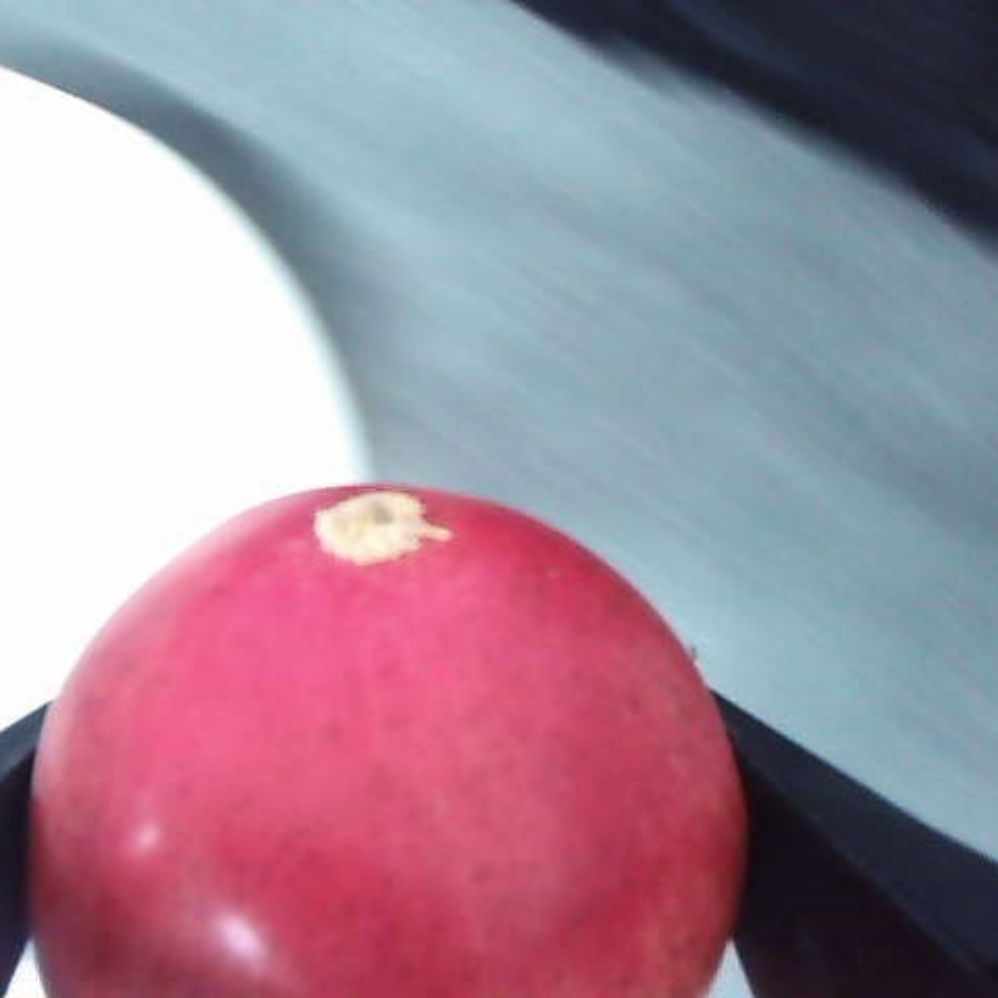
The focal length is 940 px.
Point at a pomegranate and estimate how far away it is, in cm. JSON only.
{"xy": [385, 749], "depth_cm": 7.2}
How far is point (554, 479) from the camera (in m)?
0.218
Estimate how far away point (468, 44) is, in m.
0.207
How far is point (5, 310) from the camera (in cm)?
23.7
